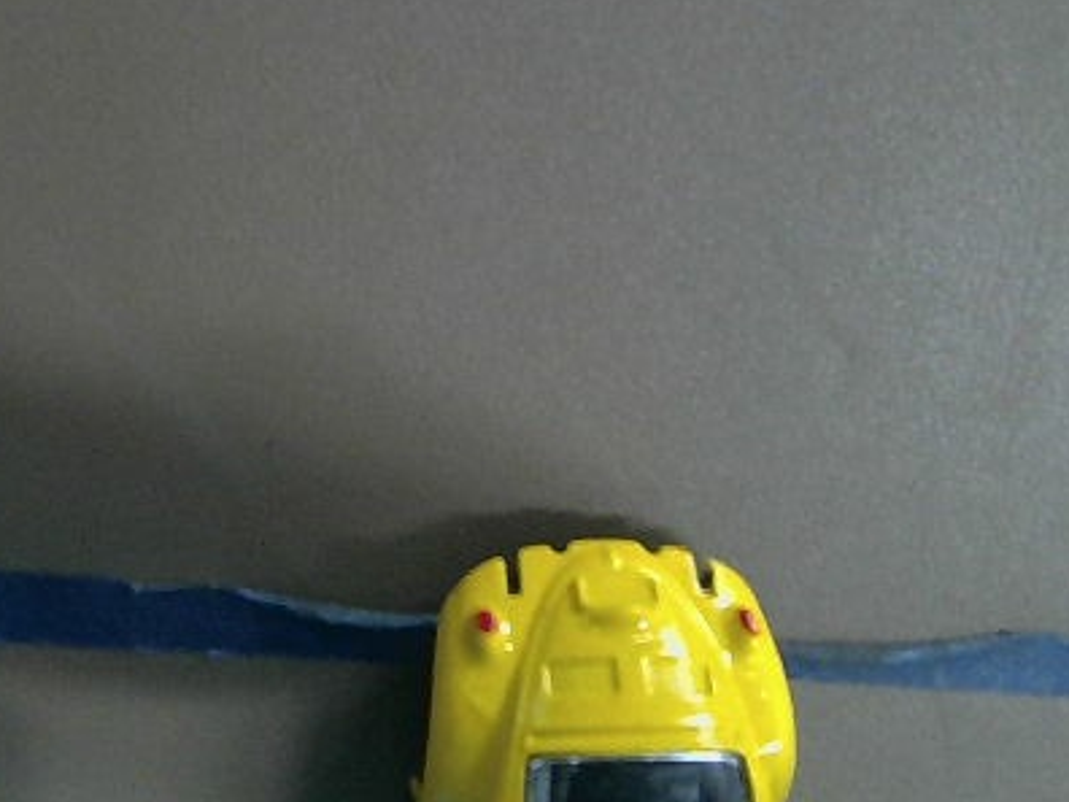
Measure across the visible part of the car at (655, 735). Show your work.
Actual span ≈ 4.3 cm
Endpoints: (430, 735), (795, 735)
Apparent span = 795 - 430 = 365 px
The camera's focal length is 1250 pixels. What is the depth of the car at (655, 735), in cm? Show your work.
Distance from the camera = focal length × actual span / apparent span = 1250 × 4.3 / 365 = 14.7 cm
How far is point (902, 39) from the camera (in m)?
0.161
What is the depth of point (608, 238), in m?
0.162
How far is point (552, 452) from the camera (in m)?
0.167
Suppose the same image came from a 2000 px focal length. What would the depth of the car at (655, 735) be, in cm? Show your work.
Distance from the camera = focal length × actual span / apparent span = 2000 × 4.3 / 365 = 23.6 cm
